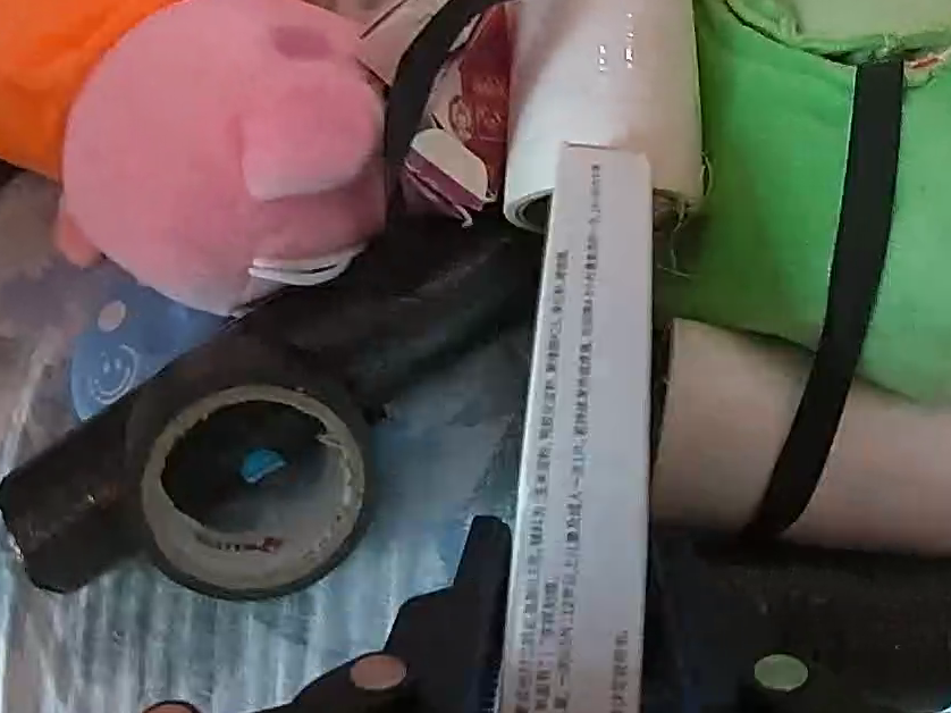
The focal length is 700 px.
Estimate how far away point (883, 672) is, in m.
0.11
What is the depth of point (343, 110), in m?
0.12
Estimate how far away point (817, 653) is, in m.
0.11
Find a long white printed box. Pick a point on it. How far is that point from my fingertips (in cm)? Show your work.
Where the fingertips would meet: pixel (570, 543), depth ≈ 13.1 cm
Long white printed box: pixel (570, 695), depth ≈ 8.5 cm
Forward = object depth - fingertip depth = 8.5 - 13.1 = -4.6 cm
Right of the fingertips ≈ 0.0 cm
Down from the fingertips ≈ 0.9 cm
Total distance = sqrt(forward^2 + right^2 + down^2) = sqrt((-4.6)^2 + 0.0^2 + 0.9^2) = 4.7 cm
